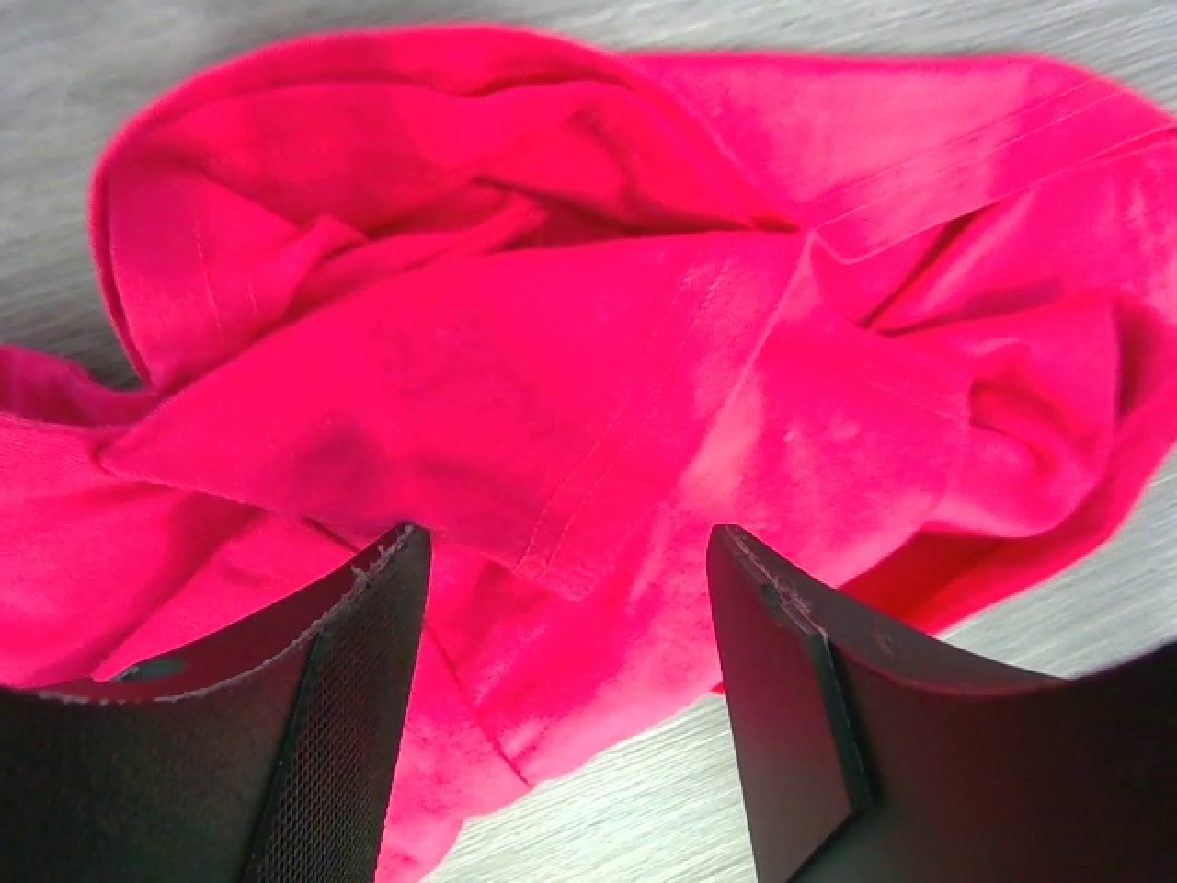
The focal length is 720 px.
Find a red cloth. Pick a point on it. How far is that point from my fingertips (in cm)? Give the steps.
Where the fingertips would meet: at (573, 534), depth ≈ 14.9 cm
Red cloth: at (561, 304), depth ≈ 14.8 cm
Ahead = object depth - fingertip depth = 14.8 - 14.9 = -0.1 cm
Right of the fingertips ≈ -0.2 cm
Down from the fingertips ≈ -4.7 cm
Total distance = √(ahead² + right² + down²) = √((-0.1)² + (-0.2)² + (-4.7)²) = 4.7 cm
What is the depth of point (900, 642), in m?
0.083
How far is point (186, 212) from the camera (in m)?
0.140
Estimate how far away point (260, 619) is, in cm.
9.2
